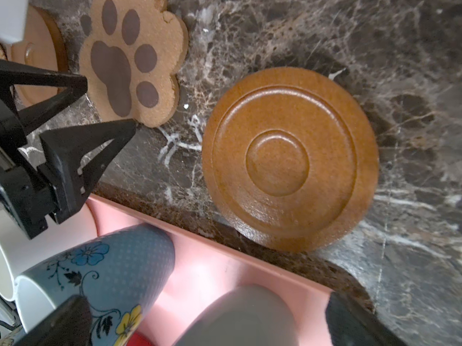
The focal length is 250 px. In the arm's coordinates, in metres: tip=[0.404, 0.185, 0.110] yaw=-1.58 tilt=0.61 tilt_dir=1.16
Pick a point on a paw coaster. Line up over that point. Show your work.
Paw coaster: at (132, 50)
Going straight down, the gripper lands at: (275, 218)
Error right in the picture ≈ -0.125 m
Error up in the picture ≈ 0.108 m
Picture right, in the arm's axes = (cos(yaw), sin(yaw)) = (cos(-1.58), sin(-1.58)) = (-0.009, -1.000)
Picture up, in the arm's axes = (-sin(yaw), cos(yaw)) = (1.000, -0.009)
Move = error right × picture right + error up × picture up = -0.125 × (-0.009, -1.000) + 0.108 × (1.000, -0.009) = (0.109, 0.124) m
Target = tip + move = (0.404, 0.185) + (0.109, 0.124) = (0.513, 0.309) m
Distance to move = √(0.109² + 0.124²) = 0.165 m
Already lined up (within 0.02 m)? 0.165 ≥ 0.02, so no
